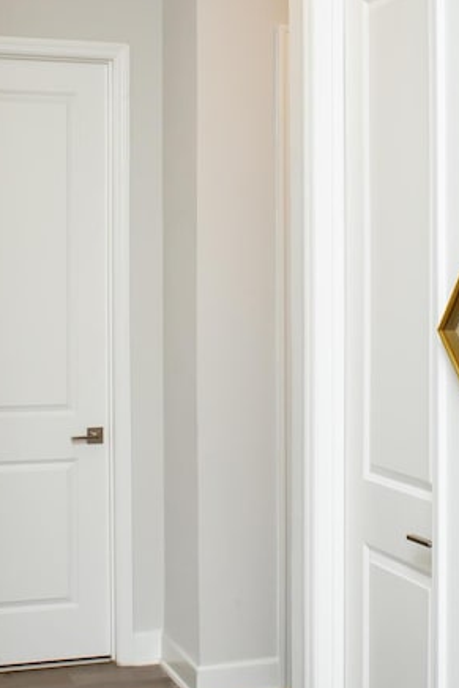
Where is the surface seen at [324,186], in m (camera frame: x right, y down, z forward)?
(0.24, -0.40, 3.10)

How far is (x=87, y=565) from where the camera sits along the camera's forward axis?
460 cm

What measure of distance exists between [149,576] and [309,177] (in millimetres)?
2050

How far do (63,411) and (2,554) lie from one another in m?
0.57

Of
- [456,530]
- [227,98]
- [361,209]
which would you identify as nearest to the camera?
[456,530]

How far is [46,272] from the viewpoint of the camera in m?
4.54

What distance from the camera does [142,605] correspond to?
4.60 metres

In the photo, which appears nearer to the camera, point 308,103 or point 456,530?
point 456,530

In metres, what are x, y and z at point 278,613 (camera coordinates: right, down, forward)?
(0.17, 0.93, 4.23)

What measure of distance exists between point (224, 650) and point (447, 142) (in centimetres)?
231

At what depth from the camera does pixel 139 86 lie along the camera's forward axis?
4.59 m

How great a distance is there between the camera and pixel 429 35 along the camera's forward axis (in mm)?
2602

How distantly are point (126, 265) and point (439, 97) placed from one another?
2.30m

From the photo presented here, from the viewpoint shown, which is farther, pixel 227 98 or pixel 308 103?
pixel 227 98

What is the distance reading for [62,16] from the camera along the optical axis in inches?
177

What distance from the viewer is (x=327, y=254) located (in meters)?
3.11

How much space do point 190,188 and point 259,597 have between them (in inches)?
56.2

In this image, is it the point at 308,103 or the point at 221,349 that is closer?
the point at 308,103

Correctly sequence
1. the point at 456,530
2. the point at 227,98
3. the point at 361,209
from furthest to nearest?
the point at 227,98 → the point at 361,209 → the point at 456,530

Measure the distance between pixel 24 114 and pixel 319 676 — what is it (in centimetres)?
240

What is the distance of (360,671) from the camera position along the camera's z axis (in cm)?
307

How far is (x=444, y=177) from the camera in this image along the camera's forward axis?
7.99ft

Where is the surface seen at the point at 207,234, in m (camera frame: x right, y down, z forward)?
(-0.07, -0.37, 4.16)
